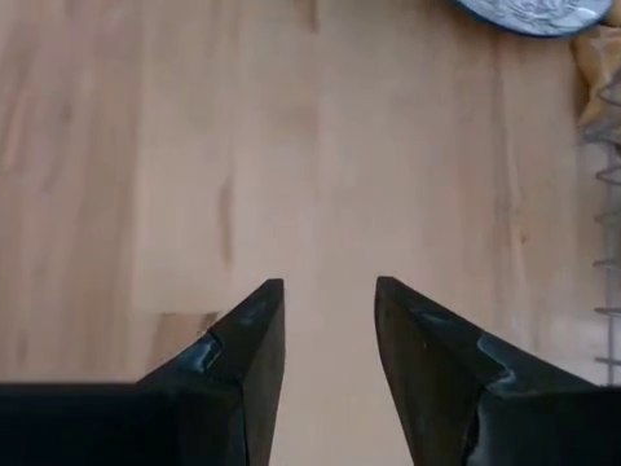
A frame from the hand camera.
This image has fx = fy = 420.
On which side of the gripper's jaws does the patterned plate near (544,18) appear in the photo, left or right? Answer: Right.
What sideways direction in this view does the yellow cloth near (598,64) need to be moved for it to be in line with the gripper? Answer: Left.
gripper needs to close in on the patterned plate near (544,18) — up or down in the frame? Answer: Up.
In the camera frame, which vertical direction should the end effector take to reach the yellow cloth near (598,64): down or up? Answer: Up.
